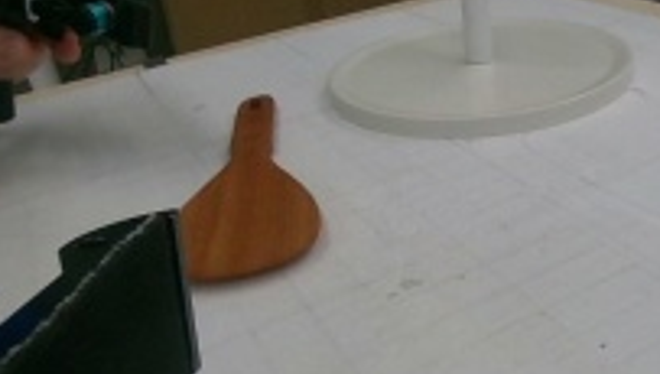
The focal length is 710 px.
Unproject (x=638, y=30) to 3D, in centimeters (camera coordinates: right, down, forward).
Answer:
(24.3, -12.4, 53.1)

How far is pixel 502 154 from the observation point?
37.8 centimetres

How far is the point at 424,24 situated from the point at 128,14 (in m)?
0.31

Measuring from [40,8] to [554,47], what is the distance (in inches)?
12.51

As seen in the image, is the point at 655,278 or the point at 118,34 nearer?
the point at 655,278

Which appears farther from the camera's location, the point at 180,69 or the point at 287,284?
the point at 180,69

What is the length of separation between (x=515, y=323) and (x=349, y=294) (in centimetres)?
7.0

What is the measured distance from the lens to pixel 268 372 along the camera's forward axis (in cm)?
25.7

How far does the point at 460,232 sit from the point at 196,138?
0.718 feet

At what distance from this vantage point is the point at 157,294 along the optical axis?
0.287ft

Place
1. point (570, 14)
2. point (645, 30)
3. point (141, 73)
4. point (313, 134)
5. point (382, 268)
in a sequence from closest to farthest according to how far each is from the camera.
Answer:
point (382, 268), point (313, 134), point (645, 30), point (570, 14), point (141, 73)

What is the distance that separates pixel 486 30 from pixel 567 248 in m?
0.23

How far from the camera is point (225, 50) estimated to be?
2.163ft

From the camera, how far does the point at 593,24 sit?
1.840 feet

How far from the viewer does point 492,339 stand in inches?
9.70

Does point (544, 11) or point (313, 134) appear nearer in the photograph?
point (313, 134)

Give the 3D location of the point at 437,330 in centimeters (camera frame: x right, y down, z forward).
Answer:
(4.0, 5.3, 25.8)

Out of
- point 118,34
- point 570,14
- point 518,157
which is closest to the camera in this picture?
point 518,157

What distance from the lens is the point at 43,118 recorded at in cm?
56.2

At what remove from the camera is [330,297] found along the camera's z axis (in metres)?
0.29

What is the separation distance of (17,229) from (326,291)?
0.19m

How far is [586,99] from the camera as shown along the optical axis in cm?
40.2

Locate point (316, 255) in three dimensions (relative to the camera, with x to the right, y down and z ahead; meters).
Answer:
(-0.005, 0.030, 0.320)
